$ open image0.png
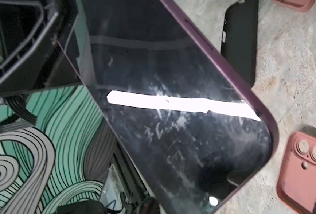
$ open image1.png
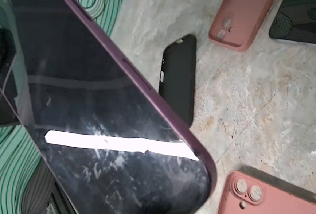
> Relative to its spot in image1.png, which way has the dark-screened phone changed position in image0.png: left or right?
right
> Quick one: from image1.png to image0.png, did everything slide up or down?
up
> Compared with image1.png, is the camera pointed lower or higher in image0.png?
lower
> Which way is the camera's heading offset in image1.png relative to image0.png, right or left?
right
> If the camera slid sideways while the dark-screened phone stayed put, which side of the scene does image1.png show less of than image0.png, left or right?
left
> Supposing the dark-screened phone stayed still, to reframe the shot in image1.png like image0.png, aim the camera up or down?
down
